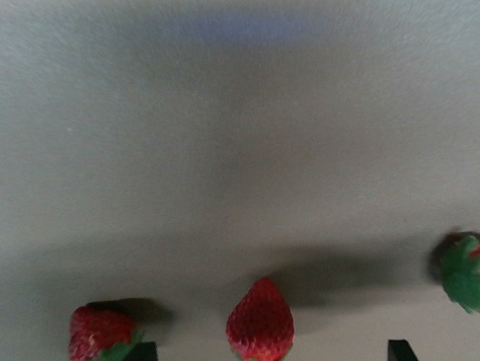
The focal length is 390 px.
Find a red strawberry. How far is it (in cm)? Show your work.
Position in the image: (259, 325)
Edge pixels: (239, 357), (284, 301)
Size in the image = √((284 - 239)² + (357 - 301)²) = 72 px
True size ≈ 3.2 cm
Distance from the camera = focal length · true size / size in the image = 390 · 3.2 / 72 = 17.3 cm
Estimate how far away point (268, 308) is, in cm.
17.9
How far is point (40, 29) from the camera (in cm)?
14.3
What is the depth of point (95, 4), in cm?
13.8
